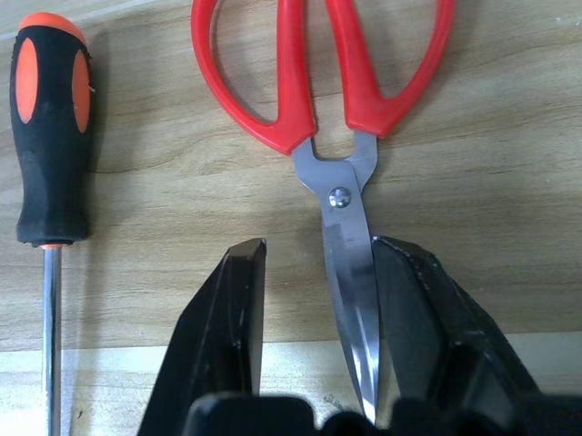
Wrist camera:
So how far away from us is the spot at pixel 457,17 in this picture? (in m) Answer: 0.120 m
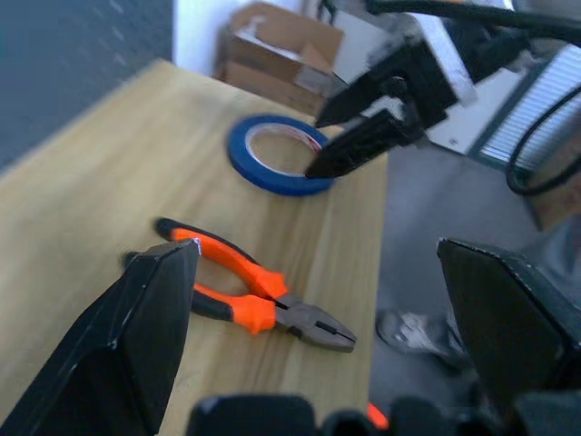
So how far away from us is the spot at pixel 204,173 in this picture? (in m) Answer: 0.313 m
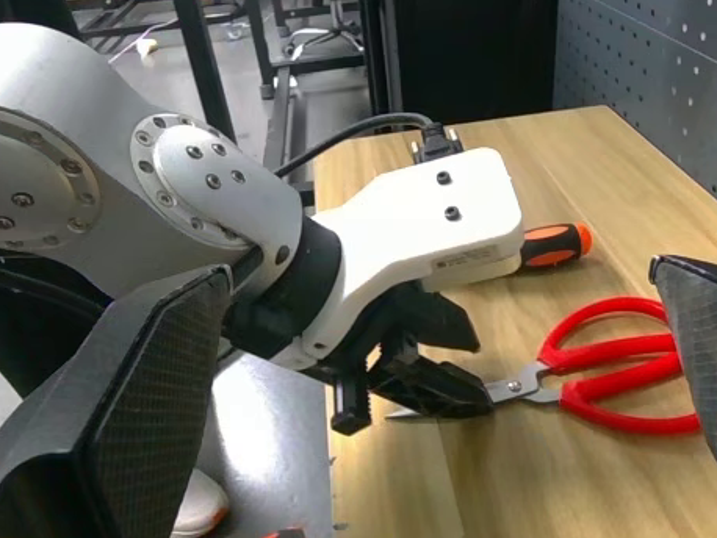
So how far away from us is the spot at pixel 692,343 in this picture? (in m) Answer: 0.091 m
